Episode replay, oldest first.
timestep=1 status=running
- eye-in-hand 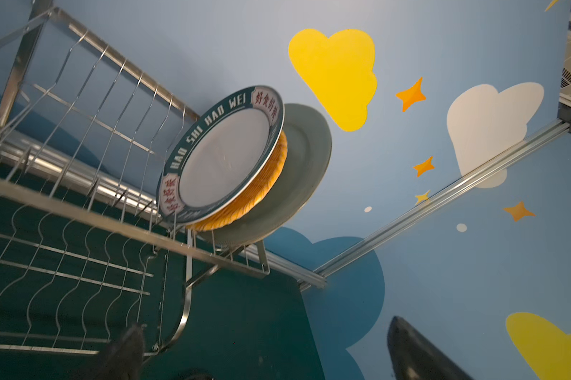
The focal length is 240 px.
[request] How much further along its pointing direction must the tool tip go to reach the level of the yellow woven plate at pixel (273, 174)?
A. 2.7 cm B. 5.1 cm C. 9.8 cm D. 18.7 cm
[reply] D
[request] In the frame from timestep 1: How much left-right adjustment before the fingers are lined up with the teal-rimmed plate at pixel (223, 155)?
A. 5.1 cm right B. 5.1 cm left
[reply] B
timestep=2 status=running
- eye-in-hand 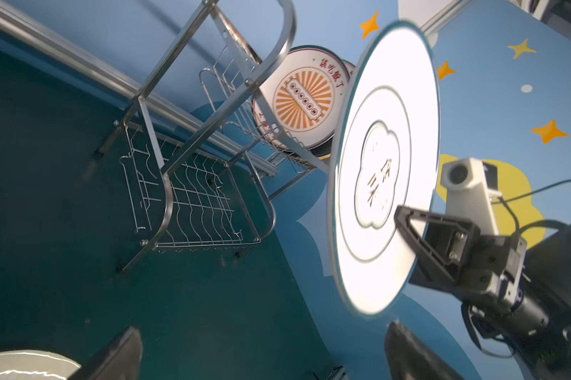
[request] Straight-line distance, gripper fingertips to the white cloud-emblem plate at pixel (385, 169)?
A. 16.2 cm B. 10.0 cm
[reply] A
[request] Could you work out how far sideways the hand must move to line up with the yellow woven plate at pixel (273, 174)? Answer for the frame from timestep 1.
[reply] 1.3 cm right
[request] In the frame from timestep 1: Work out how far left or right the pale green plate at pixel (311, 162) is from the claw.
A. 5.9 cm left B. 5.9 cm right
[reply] B
